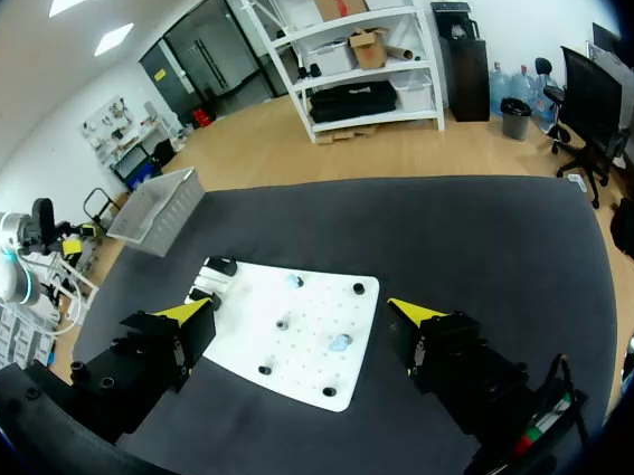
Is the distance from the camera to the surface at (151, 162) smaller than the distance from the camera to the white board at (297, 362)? No.
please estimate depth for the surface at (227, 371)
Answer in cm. 26.1 centimetres.
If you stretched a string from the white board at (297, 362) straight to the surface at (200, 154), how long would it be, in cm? 343.0 centimetres.
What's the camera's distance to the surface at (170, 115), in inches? 145.6 inches.
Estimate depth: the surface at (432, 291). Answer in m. 0.241 metres.
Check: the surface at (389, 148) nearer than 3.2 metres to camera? Yes.
